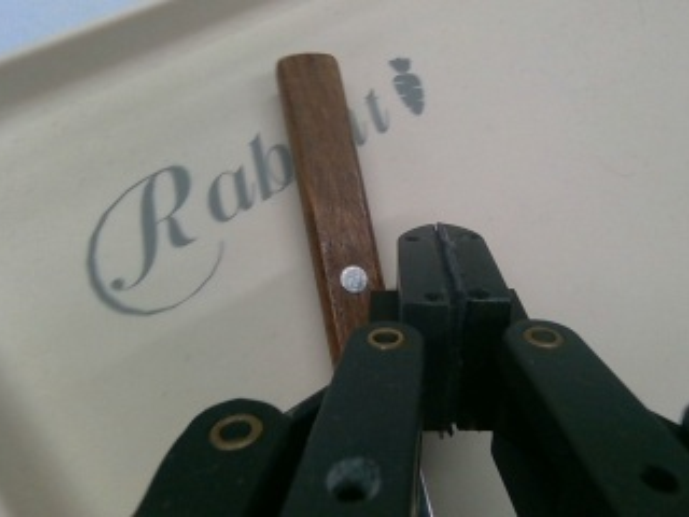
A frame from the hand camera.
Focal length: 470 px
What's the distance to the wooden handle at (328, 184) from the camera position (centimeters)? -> 11.2 cm
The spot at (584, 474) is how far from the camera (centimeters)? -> 4.7 cm
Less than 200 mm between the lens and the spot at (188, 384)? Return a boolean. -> true
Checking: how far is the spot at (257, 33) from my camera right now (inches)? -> 5.3 in
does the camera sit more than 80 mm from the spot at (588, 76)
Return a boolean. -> true
